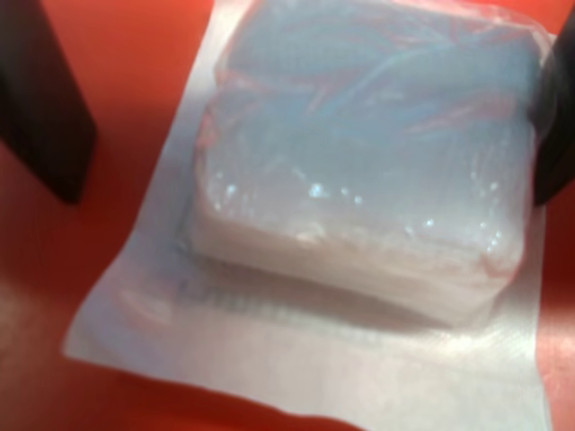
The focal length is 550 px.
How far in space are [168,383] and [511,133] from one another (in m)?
0.068

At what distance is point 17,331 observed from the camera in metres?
0.093

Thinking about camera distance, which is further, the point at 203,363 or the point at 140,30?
the point at 140,30

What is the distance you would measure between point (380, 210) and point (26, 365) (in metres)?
0.063

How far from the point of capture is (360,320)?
0.311 ft

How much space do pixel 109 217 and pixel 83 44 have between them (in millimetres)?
41

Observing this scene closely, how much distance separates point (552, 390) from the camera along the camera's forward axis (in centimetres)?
9.2

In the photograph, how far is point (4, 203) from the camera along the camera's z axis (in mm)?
103

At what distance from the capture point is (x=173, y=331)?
9.4cm

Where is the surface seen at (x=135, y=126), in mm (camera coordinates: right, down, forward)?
(-31, -17, 111)

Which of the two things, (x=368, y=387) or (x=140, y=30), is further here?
(x=140, y=30)

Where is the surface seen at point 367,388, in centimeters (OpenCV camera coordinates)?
(1.3, 2.9, 9.0)

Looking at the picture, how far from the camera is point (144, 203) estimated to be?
0.340 feet

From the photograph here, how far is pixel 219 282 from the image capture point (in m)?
0.097

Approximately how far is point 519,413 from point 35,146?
89mm

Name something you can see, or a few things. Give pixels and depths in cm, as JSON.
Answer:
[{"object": "bandage", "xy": [359, 171], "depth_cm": 8.3}]

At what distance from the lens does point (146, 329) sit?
3.69 inches
